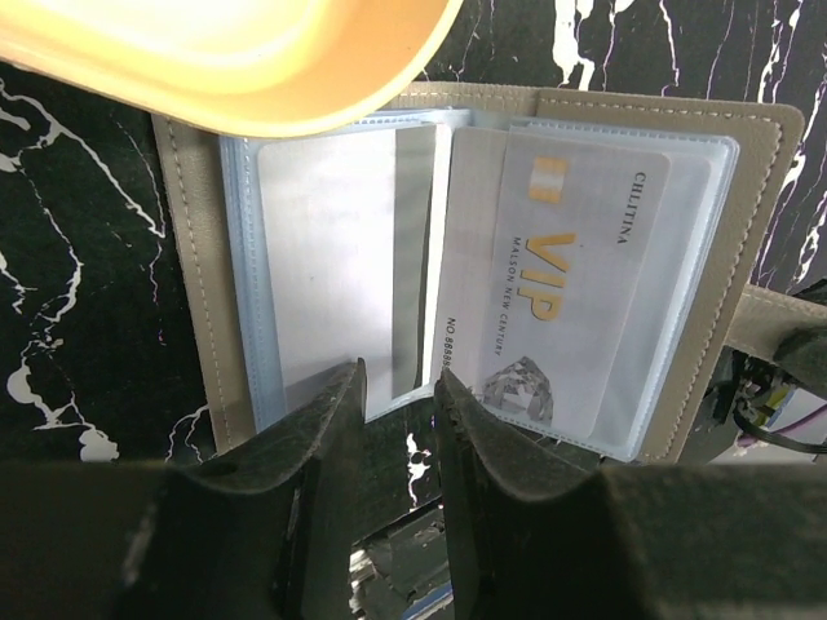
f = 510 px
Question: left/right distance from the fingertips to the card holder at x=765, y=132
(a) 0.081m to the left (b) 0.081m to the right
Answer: b

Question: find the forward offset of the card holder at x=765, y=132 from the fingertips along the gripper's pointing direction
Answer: 0.020m

